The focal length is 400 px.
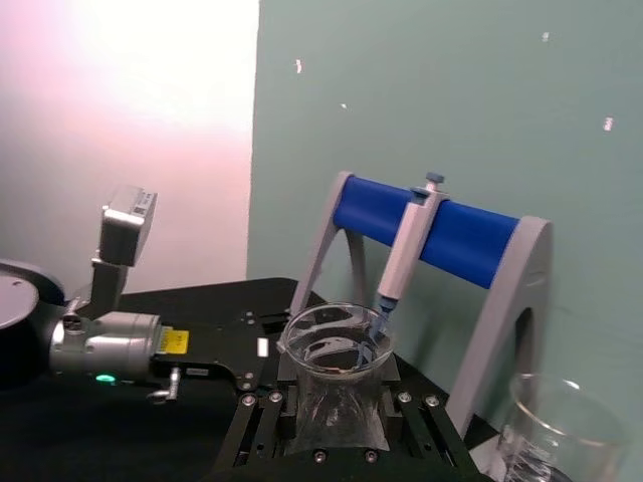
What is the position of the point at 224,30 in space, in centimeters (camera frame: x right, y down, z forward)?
(-22.7, -50.6, 94.3)

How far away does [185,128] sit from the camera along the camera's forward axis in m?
0.969

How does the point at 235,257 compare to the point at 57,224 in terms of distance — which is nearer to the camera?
the point at 57,224

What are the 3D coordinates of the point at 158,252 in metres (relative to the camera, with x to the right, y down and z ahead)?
(-0.421, 0.030, 1.032)

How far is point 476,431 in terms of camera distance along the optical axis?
1.541 feet

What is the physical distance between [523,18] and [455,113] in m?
0.122

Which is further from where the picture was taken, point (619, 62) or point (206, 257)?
point (206, 257)

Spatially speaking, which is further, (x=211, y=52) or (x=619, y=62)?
(x=211, y=52)

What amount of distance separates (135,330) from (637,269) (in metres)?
0.439

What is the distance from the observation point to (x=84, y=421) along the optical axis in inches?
16.48

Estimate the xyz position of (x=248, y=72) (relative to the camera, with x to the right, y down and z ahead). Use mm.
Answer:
(-178, -427, 997)

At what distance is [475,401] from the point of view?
0.350 meters

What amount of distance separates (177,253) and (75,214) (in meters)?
0.254

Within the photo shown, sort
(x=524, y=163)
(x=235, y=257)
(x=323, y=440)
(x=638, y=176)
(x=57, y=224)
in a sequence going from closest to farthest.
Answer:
(x=323, y=440) < (x=638, y=176) < (x=524, y=163) < (x=57, y=224) < (x=235, y=257)

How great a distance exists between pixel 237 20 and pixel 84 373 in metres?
0.899

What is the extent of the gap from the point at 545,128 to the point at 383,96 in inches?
10.71

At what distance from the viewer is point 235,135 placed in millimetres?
1029

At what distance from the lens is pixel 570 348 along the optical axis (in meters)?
0.402

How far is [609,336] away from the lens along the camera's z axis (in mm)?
371

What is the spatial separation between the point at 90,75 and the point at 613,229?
97.7 cm

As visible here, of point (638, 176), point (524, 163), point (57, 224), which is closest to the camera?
point (638, 176)

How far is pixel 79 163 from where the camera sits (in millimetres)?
893

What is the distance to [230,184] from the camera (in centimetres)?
106.4
